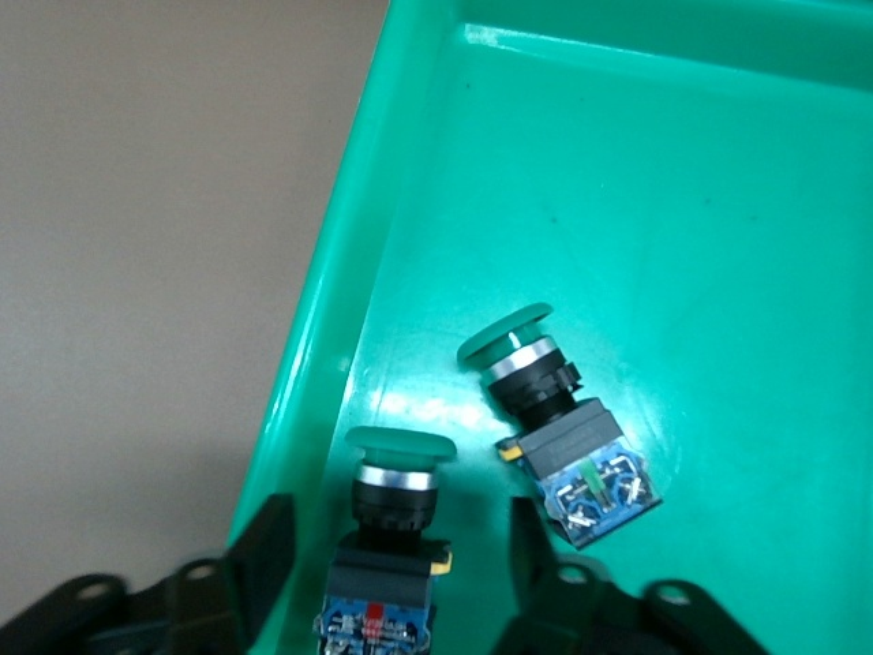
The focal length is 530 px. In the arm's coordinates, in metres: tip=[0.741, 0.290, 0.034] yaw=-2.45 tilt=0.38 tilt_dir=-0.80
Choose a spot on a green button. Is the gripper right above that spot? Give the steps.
Green button: pixel (389, 539)
Going straight down, the gripper lands at: (407, 519)
Offset right in the picture ≈ -0.007 m
Offset up in the picture ≈ -0.006 m
Picture right, in the arm's axes = (cos(yaw), sin(yaw)) = (cos(-2.45), sin(-2.45)) = (-0.770, -0.638)
Picture up, in the arm's axes = (-sin(yaw), cos(yaw)) = (0.638, -0.770)
Move = offset right × picture right + offset up × picture up = -0.007 × (-0.770, -0.638) + (-0.006) × (0.638, -0.770) = (0.002, 0.009) m
Goal = tip + move = (0.741, 0.290) + (0.002, 0.009) = (0.743, 0.299) m
Length of the move = √(0.002² + 0.009²) = 0.009 m
Lined up (within 0.02 m)? 0.009 < 0.02, so yes
